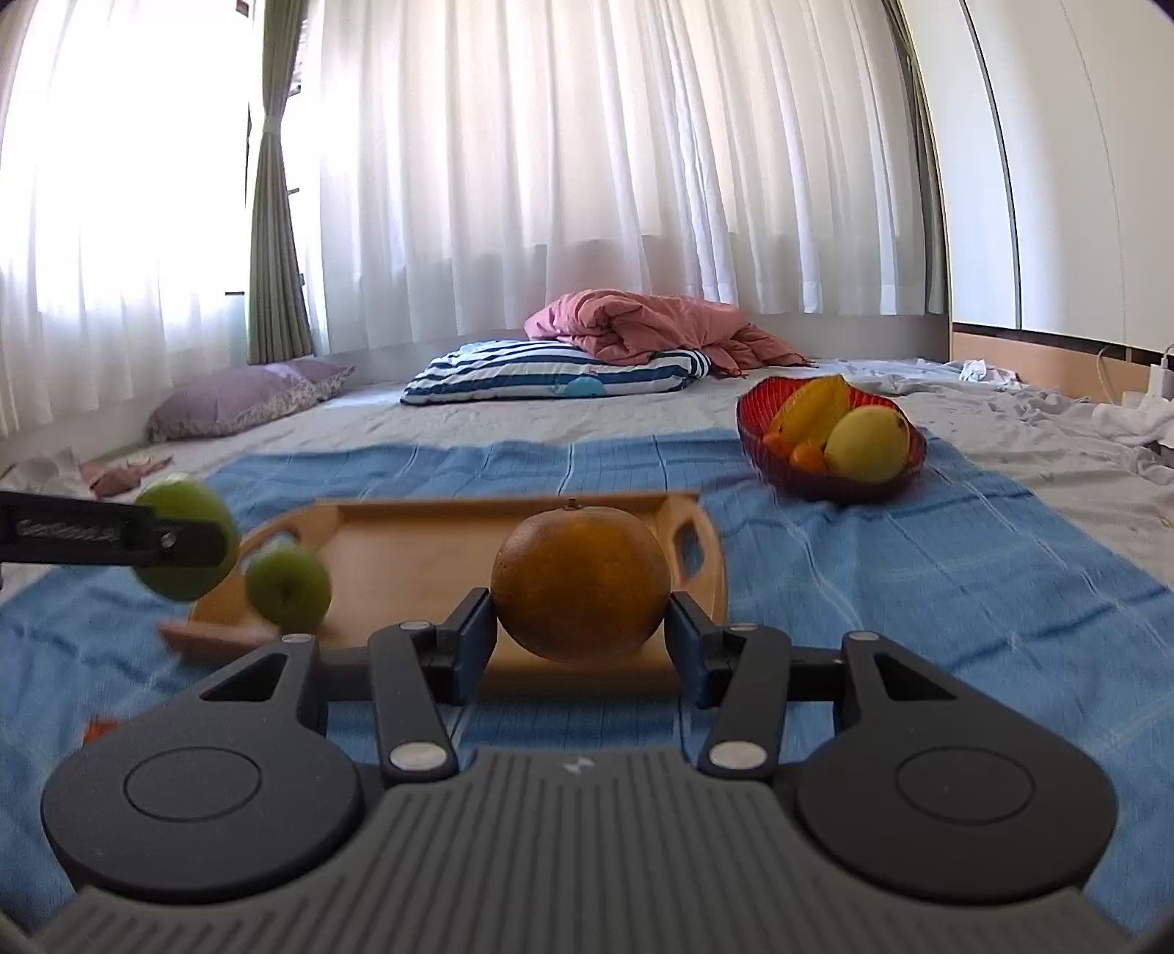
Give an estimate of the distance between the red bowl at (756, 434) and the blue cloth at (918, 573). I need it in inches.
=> Roughly 10.4 inches in a straight line.
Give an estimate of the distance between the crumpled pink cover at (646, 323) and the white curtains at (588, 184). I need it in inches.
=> Roughly 27.6 inches in a straight line.
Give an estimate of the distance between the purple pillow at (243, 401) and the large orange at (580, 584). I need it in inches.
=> Roughly 56.6 inches in a straight line.
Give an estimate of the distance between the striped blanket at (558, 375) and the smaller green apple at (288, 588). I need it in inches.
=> Roughly 36.7 inches in a straight line.
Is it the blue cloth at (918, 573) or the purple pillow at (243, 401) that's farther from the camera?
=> It's the purple pillow.
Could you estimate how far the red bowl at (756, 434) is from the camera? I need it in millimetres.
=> 566 millimetres.
